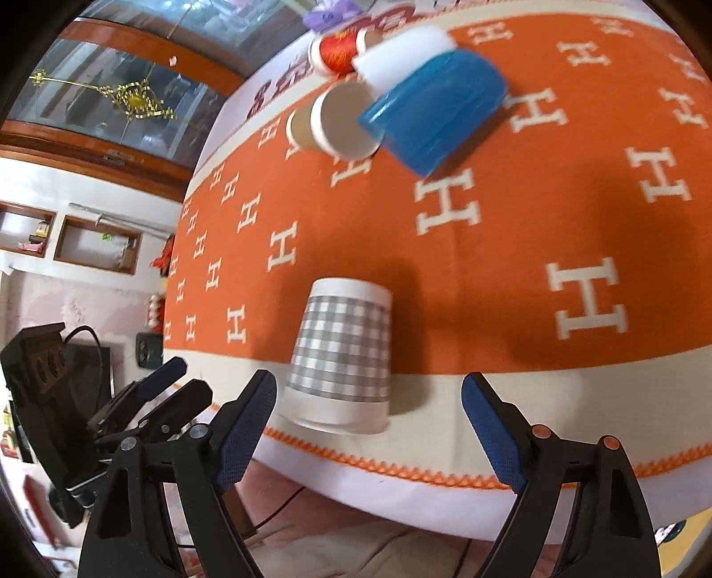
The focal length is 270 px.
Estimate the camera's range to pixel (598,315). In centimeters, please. 11.6cm
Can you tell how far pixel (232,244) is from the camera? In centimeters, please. 34.6cm
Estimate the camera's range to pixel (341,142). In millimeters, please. 197mm
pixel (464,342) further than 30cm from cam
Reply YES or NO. NO
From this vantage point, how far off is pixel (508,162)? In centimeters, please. 15.4cm
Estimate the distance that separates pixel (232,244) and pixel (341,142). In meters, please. 0.230m
